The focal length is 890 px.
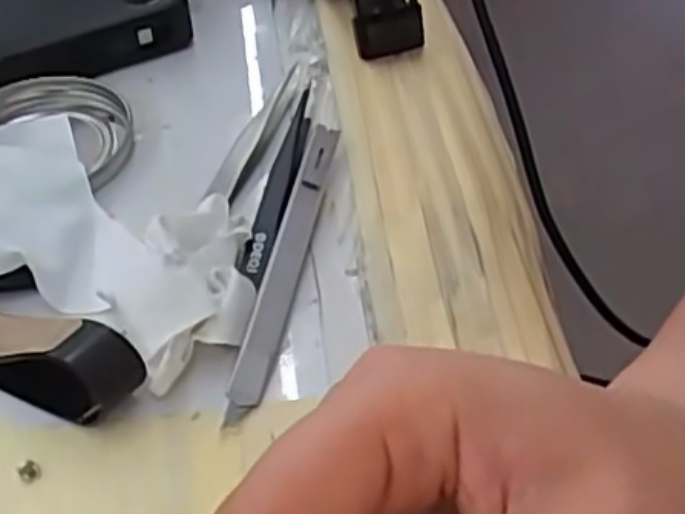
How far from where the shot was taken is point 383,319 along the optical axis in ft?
0.97

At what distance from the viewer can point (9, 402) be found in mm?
273

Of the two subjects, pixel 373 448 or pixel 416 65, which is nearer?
pixel 373 448

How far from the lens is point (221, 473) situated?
0.26 m

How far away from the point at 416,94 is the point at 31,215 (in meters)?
0.17

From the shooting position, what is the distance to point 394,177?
0.34 m

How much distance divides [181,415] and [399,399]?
0.13 m

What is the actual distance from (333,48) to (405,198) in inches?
4.24

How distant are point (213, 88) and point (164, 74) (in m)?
0.02

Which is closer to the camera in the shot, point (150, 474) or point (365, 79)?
point (150, 474)

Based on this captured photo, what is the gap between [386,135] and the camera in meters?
0.36

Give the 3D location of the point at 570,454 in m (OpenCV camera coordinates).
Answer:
(0.042, 0.036, 0.165)

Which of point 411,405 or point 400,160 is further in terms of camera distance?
point 400,160

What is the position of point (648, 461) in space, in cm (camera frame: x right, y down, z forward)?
(5.8, 3.9, 17.2)

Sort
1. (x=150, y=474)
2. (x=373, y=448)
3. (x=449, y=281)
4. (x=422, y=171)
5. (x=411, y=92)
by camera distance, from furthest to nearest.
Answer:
(x=411, y=92) → (x=422, y=171) → (x=449, y=281) → (x=150, y=474) → (x=373, y=448)

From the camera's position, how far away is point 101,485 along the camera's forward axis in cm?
25.5

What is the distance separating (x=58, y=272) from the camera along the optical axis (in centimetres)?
29.9

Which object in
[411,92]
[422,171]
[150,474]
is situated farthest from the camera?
[411,92]

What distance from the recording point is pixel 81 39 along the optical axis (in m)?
0.39

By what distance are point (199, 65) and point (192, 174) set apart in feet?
0.25

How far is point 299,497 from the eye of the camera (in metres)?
0.15

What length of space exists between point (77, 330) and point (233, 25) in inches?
9.23

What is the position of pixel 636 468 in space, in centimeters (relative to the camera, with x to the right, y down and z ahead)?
(5.4, 3.9, 16.8)
